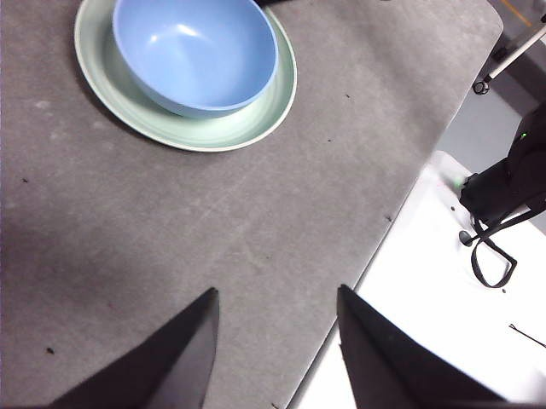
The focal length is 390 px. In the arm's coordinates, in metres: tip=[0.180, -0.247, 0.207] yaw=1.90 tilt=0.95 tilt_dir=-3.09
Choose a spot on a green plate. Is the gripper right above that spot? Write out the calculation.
Green plate: pixel (257, 119)
Where the gripper would land: (187, 376)
Error right in the picture ≈ 0.038 m
Error up in the picture ≈ 0.238 m
Picture right, in the arm's axes = (cos(yaw), sin(yaw)) = (cos(1.90), sin(1.90)) = (-0.323, 0.946)
Picture up, in the arm's axes = (-sin(yaw), cos(yaw)) = (-0.946, -0.323)
Move = error right × picture right + error up × picture up = 0.038 × (-0.323, 0.946) + 0.238 × (-0.946, -0.323) = (-0.237, -0.041) m
Goal = tip + move = (0.180, -0.247) + (-0.237, -0.041) = (-0.057, -0.288) m
Distance to move = √((-0.237)² + (-0.041)²) = 0.241 m
Lined up (within 0.02 m)? 0.241 ≥ 0.02, so no
